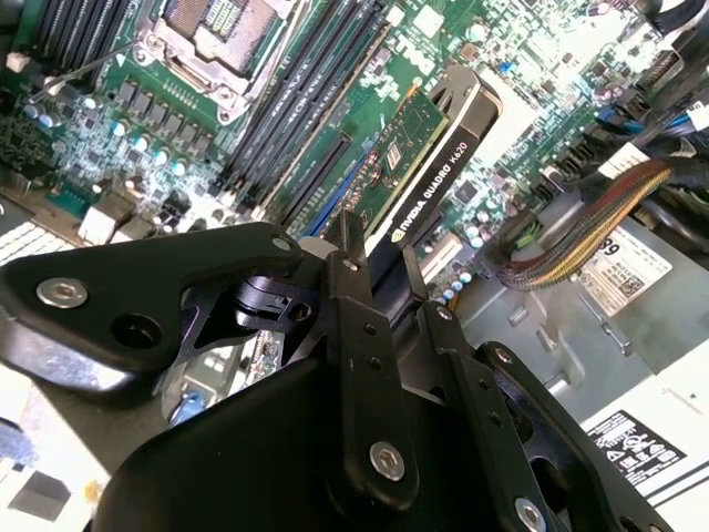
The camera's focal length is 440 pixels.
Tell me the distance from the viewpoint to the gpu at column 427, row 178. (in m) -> 0.157 m
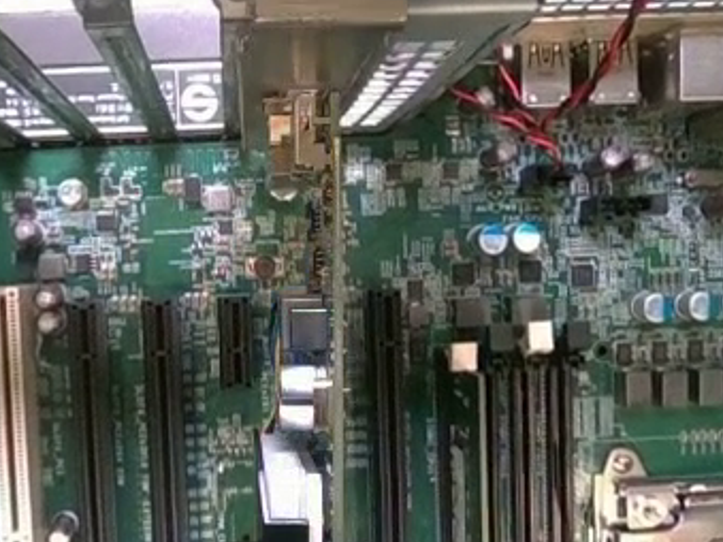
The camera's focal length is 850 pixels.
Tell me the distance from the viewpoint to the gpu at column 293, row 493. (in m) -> 0.149 m
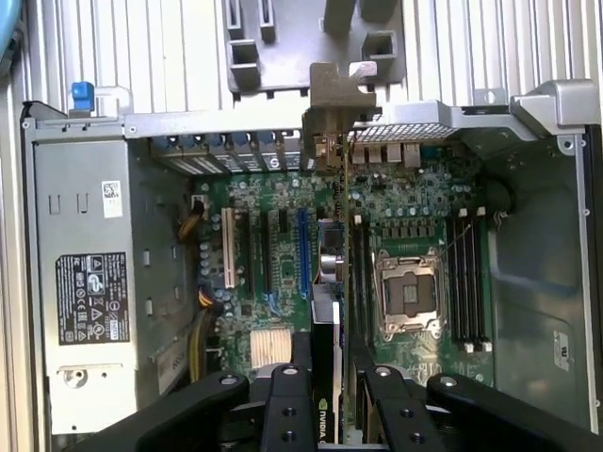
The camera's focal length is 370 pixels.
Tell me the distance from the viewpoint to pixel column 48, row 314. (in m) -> 0.262 m
